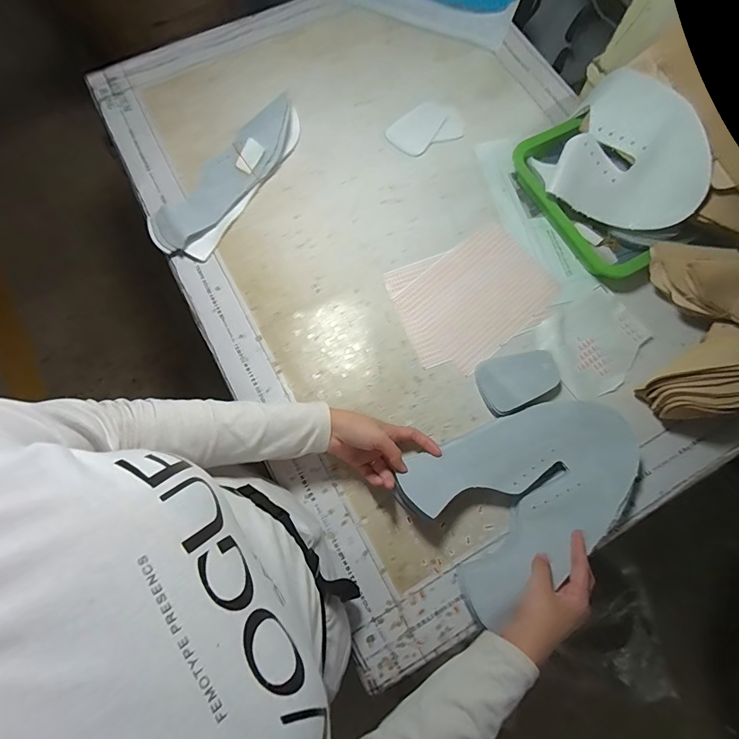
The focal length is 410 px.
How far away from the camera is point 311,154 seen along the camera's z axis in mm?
648

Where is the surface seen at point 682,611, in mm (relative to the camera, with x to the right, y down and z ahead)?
(1094, 847, 1426)

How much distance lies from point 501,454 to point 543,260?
303 millimetres

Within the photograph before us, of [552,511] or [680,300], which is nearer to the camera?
[552,511]

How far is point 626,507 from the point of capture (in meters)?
0.51

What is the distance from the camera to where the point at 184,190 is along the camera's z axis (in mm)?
623

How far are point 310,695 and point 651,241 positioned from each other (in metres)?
0.66

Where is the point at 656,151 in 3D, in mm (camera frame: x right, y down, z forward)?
(376, -285, 534)

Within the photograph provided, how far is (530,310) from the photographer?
0.58 metres

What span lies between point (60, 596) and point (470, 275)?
0.56 m

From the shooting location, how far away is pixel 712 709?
1.22 m

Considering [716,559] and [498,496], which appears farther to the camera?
[716,559]

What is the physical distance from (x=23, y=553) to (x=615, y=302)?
0.67 meters

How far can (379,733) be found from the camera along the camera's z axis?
0.36 meters

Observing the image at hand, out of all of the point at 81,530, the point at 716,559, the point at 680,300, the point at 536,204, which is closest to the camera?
the point at 81,530

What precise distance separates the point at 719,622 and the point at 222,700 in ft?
5.89

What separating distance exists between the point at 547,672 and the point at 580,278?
0.81m

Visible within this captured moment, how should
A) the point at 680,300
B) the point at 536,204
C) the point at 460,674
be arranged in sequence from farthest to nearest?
1. the point at 536,204
2. the point at 680,300
3. the point at 460,674

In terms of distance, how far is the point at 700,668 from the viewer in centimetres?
127.8

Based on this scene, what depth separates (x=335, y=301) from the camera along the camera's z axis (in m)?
0.58

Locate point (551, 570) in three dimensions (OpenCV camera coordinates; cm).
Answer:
(19.8, 21.9, 44.3)

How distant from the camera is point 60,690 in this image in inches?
5.83

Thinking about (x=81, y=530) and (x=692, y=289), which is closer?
(x=81, y=530)
